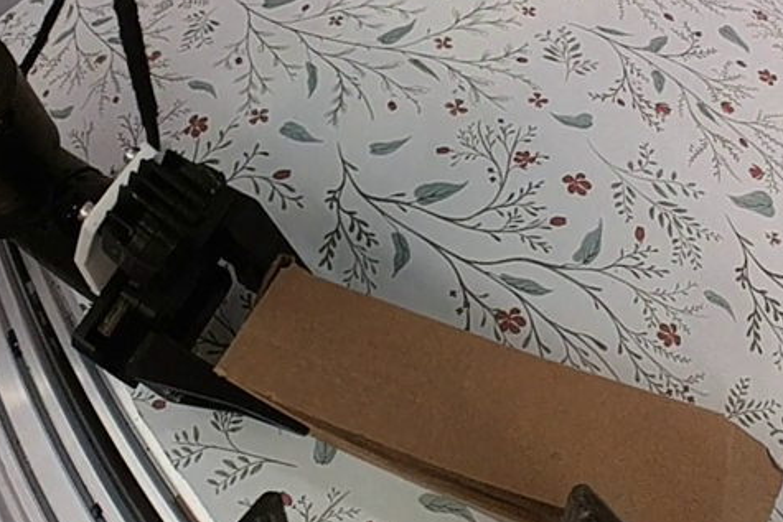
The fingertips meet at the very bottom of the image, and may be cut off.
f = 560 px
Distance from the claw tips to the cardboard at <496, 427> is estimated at 80 millimeters.
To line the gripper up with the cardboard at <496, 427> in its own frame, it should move 25 millimeters right and 41 millimeters down.
